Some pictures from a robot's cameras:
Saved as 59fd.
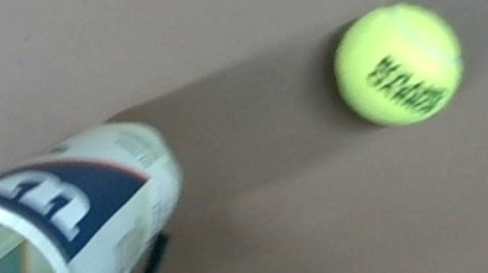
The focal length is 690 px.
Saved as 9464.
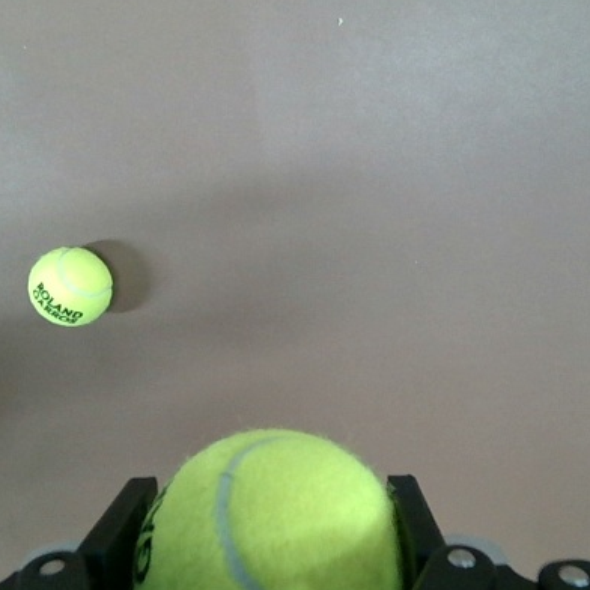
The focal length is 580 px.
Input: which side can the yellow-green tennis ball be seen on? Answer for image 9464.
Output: Left.
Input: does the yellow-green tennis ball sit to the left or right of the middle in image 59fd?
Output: Right.
